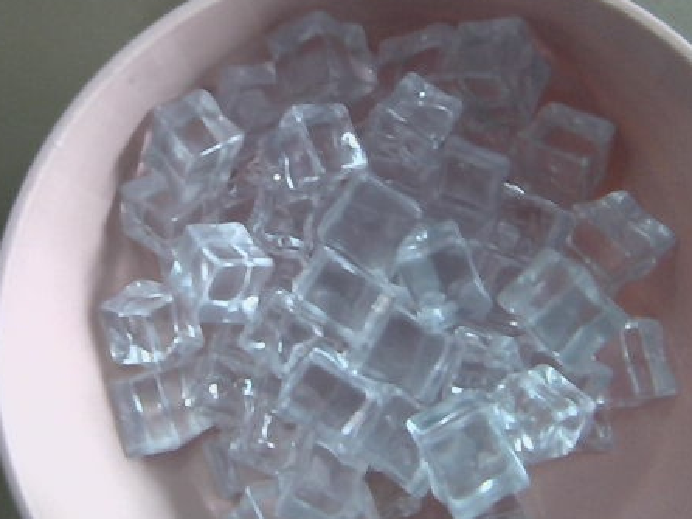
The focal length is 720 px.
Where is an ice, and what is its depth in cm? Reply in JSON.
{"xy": [151, 330], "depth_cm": 21.9}
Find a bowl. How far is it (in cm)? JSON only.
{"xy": [686, 479], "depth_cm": 19.7}
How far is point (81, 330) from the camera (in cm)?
21.5
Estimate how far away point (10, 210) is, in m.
0.274
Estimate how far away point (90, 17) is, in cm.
26.8
